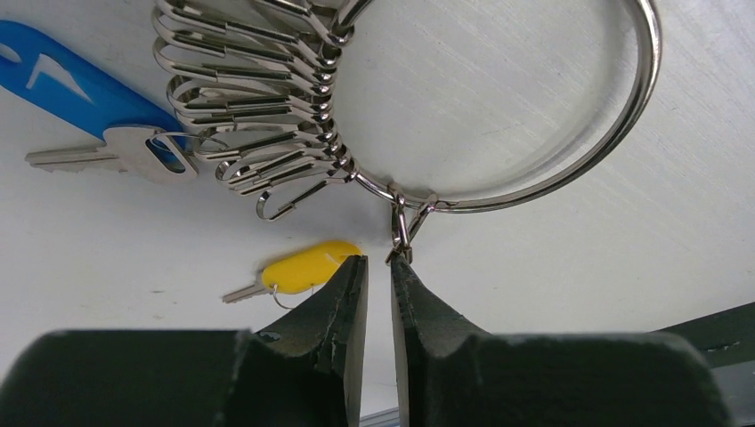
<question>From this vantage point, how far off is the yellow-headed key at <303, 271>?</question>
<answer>0.171 meters</answer>
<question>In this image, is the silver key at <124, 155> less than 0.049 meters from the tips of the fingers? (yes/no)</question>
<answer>no</answer>
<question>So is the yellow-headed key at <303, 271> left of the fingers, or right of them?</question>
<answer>left</answer>
